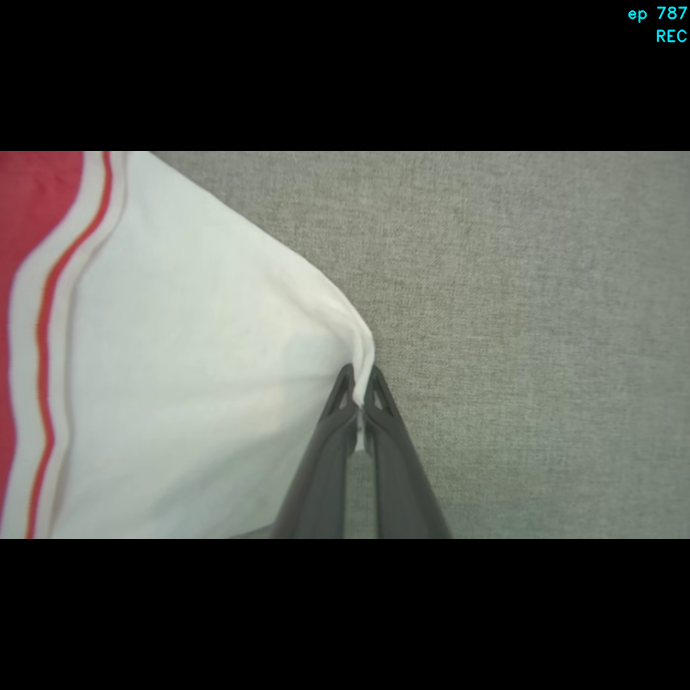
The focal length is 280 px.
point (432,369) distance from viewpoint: 4.0 inches
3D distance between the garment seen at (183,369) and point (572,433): 5.7 inches
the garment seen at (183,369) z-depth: 3.7 inches
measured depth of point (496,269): 4.1 inches
